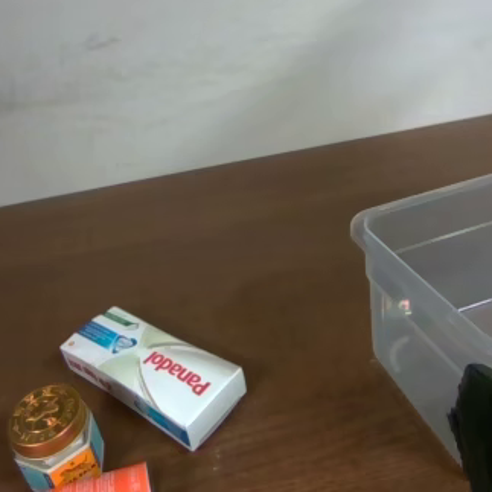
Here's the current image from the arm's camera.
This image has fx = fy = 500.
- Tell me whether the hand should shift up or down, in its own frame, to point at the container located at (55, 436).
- down
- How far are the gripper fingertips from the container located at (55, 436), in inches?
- 7.0 in
